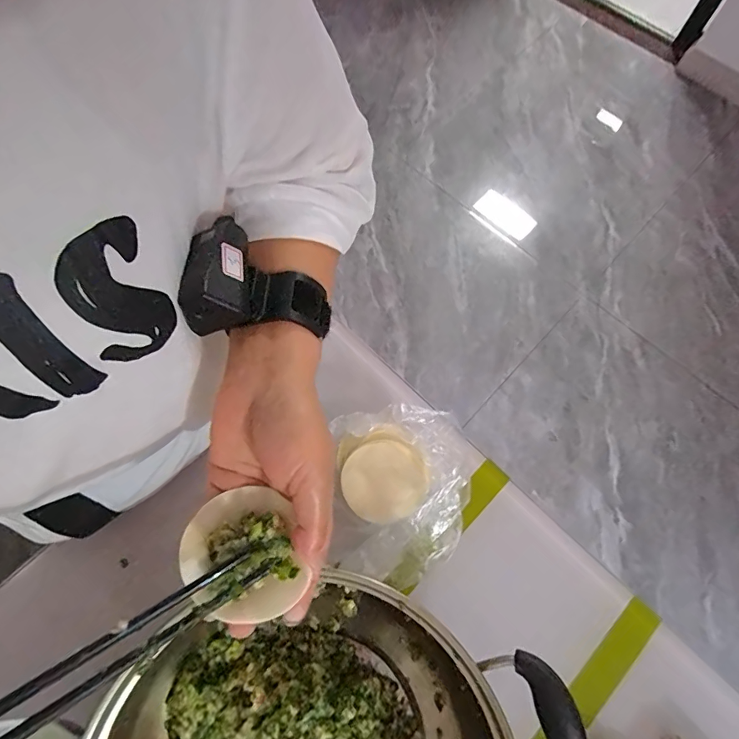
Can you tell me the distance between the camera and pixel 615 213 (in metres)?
1.425

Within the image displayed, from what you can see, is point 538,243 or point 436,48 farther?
point 436,48

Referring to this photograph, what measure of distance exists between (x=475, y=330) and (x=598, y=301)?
397mm

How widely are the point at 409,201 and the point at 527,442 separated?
0.854 meters

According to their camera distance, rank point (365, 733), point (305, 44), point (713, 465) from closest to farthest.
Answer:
point (305, 44)
point (365, 733)
point (713, 465)

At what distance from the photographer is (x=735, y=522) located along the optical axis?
1.102 metres

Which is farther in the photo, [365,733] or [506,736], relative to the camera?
[365,733]

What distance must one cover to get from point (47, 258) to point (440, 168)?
1523 millimetres

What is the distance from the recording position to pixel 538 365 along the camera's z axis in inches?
49.90

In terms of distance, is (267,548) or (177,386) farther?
(177,386)

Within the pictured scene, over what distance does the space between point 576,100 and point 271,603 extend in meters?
1.917

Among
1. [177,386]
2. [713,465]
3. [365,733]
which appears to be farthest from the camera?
[713,465]

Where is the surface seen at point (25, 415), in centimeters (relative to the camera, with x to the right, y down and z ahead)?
(-16.1, 2.2, 20.6)

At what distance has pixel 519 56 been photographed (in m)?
1.661

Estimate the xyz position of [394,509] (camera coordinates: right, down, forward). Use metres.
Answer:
(0.023, 0.129, 0.404)

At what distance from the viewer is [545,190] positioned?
4.865 feet

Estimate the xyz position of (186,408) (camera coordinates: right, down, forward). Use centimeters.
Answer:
(-12.6, 2.7, 30.3)

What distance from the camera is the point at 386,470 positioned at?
41.2cm

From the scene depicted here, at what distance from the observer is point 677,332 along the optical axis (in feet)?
4.240

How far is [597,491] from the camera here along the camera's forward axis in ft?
3.770

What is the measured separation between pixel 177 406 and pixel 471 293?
1.157 m

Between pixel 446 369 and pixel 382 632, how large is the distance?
0.939 meters

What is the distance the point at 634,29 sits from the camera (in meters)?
1.656
